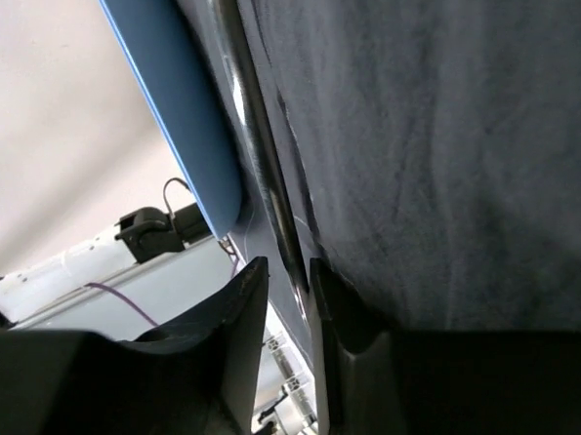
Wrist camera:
In the comparison between the surface at (x=465, y=424) and the surface at (x=146, y=305), the closer to the camera is the surface at (x=465, y=424).
Along the camera's viewing axis, the surface at (x=121, y=61) is 738 mm out.
Measured from the camera, the handle at (x=260, y=150) is 109 mm away.
The surface at (x=146, y=305) and the surface at (x=185, y=96) sit about 814 mm from each other.
Measured from the camera, the surface at (x=120, y=94) is 769 mm away.
